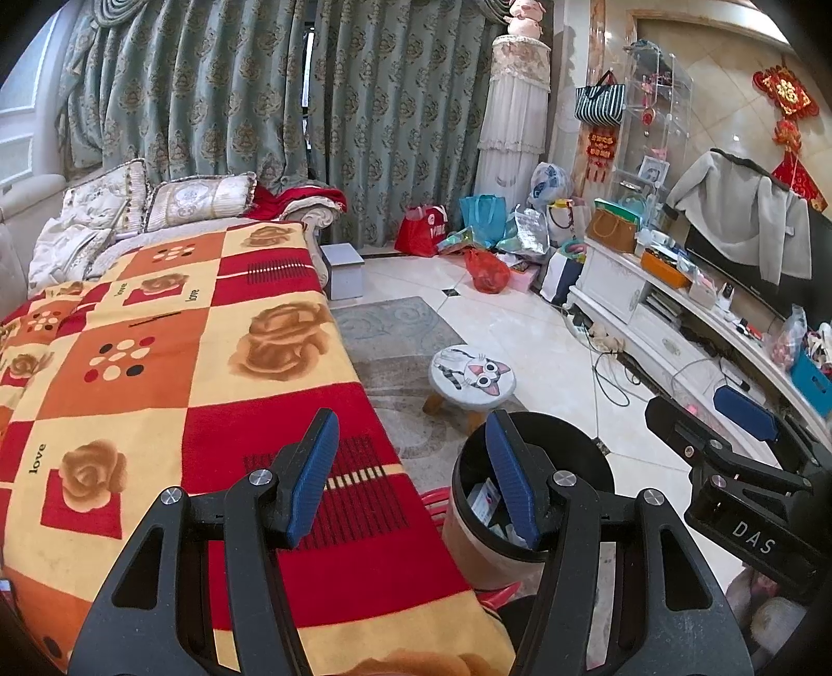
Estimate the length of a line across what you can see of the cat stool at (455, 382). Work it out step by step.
Actual size ≈ 23.3 cm
Endpoints: (428, 369), (499, 405)
Size in pixels = √((499 - 428)² + (405 - 369)²) = 80 px
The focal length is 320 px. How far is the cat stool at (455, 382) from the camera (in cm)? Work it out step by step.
Depth = focal length · actual size / size in pixels = 320 · 23.3 / 80 = 93.2 cm
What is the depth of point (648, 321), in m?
1.242
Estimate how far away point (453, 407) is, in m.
1.044
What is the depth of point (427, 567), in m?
0.221
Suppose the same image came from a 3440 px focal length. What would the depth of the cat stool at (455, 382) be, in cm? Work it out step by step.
Depth = focal length · actual size / size in pixels = 3440 · 23.3 / 80 = 1001.9 cm
